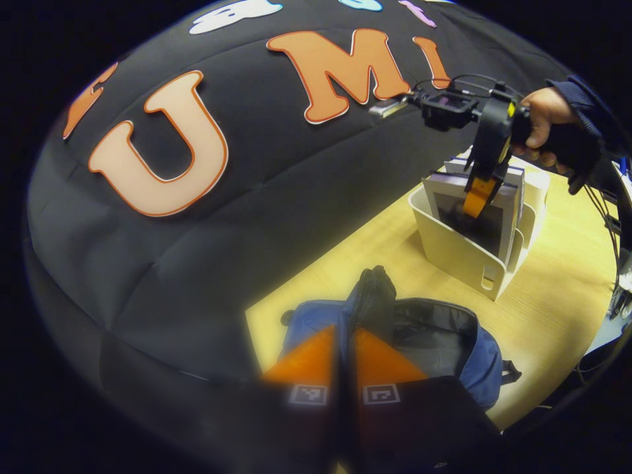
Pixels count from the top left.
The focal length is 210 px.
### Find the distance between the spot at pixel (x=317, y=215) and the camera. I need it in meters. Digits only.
0.572

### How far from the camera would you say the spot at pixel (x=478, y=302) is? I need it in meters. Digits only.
0.315

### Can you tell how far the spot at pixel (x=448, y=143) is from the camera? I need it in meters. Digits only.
0.635

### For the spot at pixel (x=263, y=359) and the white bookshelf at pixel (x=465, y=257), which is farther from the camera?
spot at pixel (x=263, y=359)

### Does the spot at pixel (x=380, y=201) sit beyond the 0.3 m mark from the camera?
yep

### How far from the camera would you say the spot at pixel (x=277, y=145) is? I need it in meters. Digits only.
0.414

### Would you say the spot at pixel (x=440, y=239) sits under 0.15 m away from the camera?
nope

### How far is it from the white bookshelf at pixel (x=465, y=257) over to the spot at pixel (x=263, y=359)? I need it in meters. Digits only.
0.561

